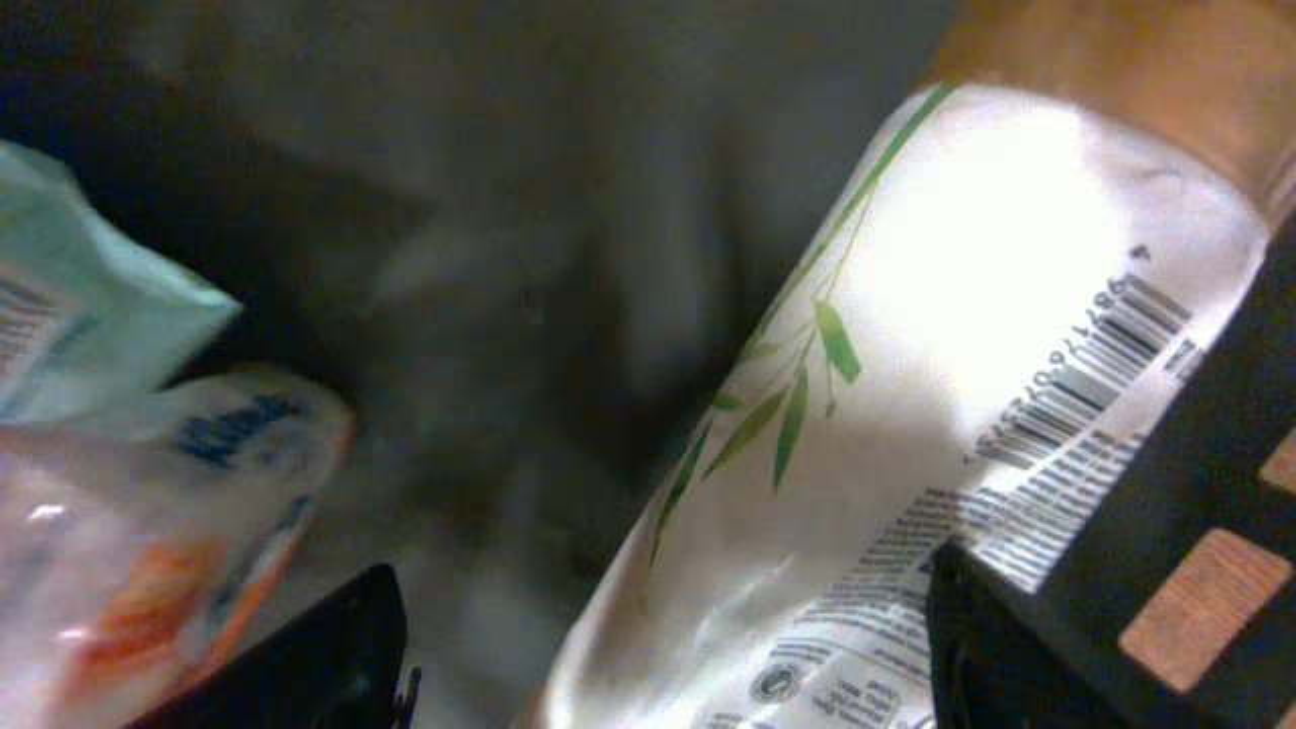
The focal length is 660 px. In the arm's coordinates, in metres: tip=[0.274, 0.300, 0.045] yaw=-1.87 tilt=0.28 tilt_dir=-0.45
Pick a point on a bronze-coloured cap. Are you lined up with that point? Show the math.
Bronze-coloured cap: pixel (1177, 63)
Spot straight below the gripper: (642, 598)
Gap right in the picture ≈ 0.054 m
Gap up in the picture ≈ 0.069 m
Picture right, in the arm's axes = (cos(yaw), sin(yaw)) = (cos(-1.87), sin(-1.87)) = (-0.295, -0.956)
Picture up, in the arm's axes = (-sin(yaw), cos(yaw)) = (0.956, -0.295)
Move = gap right × picture right + gap up × picture up = 0.054 × (-0.295, -0.956) + 0.069 × (0.956, -0.295) = (0.050, -0.072) m
Goal = tip + move = (0.274, 0.300) + (0.050, -0.072) = (0.324, 0.228) m
Distance to move = √(0.050² + (-0.072)²) = 0.088 m
Lined up (within 0.02 m)? 0.088 ≥ 0.02, so no
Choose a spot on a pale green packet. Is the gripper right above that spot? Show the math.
Pale green packet: pixel (110, 314)
Spot straight below the gripper: (642, 598)
Gap right in the picture ≈ -0.071 m
Gap up in the picture ≈ 0.041 m
Picture right, in the arm's axes = (cos(yaw), sin(yaw)) = (cos(-1.87), sin(-1.87)) = (-0.295, -0.956)
Picture up, in the arm's axes = (-sin(yaw), cos(yaw)) = (0.956, -0.295)
Move = gap right × picture right + gap up × picture up = -0.071 × (-0.295, -0.956) + 0.041 × (0.956, -0.295) = (0.060, 0.056) m
Goal = tip + move = (0.274, 0.300) + (0.060, 0.056) = (0.334, 0.356) m
Distance to move = √(0.060² + 0.056²) = 0.082 m
Lined up (within 0.02 m)? 0.082 ≥ 0.02, so no
